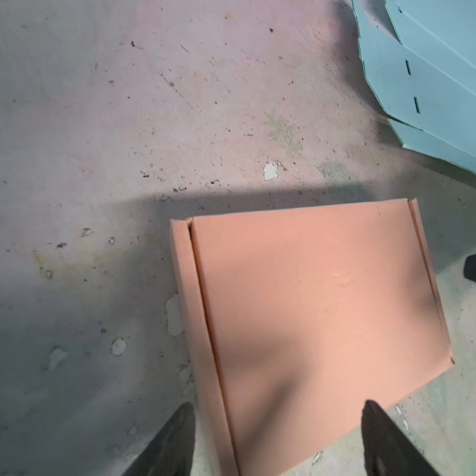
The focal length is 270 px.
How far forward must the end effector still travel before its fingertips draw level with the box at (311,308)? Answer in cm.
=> 4.4 centimetres
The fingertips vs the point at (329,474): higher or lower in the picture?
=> higher
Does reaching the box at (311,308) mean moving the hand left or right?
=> right
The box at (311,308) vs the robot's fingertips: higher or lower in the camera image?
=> higher
